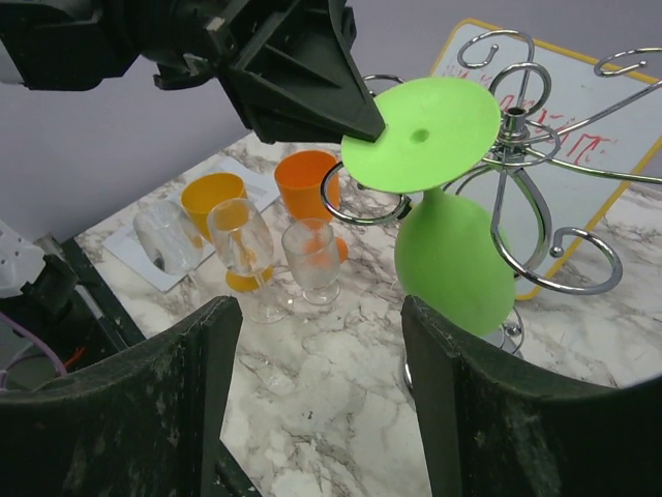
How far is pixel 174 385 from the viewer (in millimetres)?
89

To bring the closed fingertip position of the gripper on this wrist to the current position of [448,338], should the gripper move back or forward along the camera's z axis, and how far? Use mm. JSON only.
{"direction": "back", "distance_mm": 51}

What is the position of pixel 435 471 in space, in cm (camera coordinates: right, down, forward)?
(2.5, 5.5, 10.0)

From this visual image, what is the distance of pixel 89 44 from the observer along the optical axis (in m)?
0.261

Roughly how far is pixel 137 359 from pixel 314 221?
45.8 cm

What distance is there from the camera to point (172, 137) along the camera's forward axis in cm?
86.0

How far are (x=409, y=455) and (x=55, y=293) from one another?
0.471m

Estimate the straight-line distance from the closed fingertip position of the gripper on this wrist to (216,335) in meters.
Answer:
0.042

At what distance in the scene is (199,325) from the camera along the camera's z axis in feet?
0.356

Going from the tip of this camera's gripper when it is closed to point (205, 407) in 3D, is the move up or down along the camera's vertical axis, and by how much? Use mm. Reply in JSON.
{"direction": "down", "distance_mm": 22}

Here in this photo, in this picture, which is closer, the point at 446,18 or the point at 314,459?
the point at 314,459

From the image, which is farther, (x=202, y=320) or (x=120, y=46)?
(x=120, y=46)

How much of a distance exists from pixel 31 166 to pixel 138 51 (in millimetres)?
581

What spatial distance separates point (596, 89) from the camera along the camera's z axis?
459 mm

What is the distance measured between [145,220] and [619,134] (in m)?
0.553

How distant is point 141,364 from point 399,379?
0.447 metres

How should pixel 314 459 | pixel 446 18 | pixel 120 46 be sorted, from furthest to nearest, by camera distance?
pixel 446 18 → pixel 314 459 → pixel 120 46

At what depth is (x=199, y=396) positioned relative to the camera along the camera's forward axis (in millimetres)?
104

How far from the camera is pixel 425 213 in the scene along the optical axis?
238 millimetres

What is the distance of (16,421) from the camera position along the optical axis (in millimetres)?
47

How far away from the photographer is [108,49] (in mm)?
264

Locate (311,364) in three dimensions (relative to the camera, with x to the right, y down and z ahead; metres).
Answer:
(-0.029, 0.146, 0.523)

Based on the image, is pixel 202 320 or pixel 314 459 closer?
pixel 202 320

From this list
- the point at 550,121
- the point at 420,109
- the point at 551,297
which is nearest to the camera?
the point at 420,109

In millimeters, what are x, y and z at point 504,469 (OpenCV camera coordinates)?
(27, 35, 64)

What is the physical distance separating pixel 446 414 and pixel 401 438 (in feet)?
1.314

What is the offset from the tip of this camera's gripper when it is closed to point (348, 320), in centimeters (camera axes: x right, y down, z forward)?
(2.5, 7.6, 41.1)
